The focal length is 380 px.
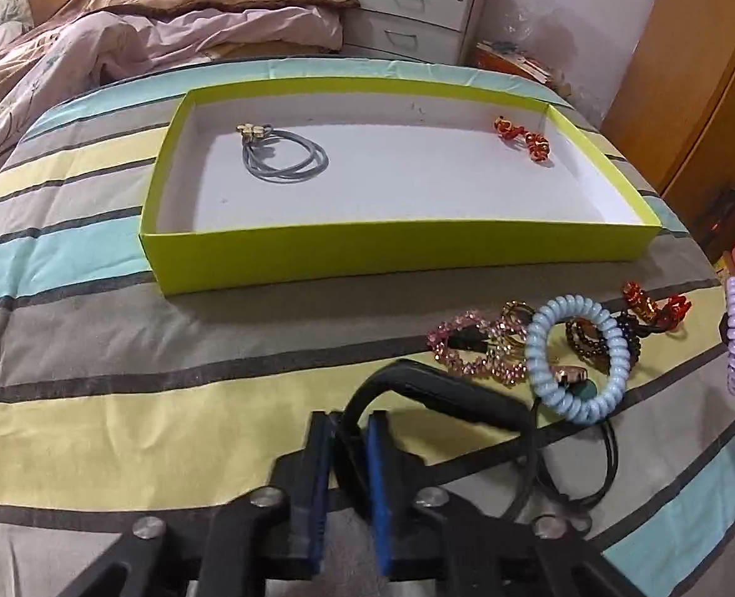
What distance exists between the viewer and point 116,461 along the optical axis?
10.3 centimetres

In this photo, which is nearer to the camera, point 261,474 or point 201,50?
point 261,474

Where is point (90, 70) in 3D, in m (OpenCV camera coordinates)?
(-0.453, -0.394, 0.430)

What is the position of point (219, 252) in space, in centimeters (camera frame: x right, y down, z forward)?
(-5.4, -1.7, 13.4)

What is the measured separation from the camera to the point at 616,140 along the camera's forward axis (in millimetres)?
1086

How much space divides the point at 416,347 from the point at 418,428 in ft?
0.110

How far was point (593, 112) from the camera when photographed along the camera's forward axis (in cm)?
128.1

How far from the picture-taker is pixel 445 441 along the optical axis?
5.08 inches

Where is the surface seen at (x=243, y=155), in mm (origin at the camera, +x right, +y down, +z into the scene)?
(-73, -86, 209)

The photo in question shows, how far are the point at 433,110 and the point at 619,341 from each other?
20.6cm

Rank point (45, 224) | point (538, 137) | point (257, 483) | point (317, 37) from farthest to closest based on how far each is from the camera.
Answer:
point (317, 37)
point (538, 137)
point (45, 224)
point (257, 483)

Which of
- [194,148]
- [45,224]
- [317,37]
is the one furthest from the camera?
[317,37]

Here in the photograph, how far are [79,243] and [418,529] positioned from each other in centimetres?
20.0

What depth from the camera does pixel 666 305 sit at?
0.181 m

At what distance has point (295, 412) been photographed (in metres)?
0.127

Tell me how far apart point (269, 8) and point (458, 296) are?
41.03 inches

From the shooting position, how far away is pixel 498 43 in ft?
3.869

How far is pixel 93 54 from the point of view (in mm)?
407

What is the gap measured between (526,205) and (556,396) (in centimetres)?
13.3

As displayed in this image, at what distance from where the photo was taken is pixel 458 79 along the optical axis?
33.7 centimetres

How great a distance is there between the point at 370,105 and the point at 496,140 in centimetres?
9.8

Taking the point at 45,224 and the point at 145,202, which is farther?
the point at 45,224

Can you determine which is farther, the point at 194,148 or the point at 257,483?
the point at 194,148
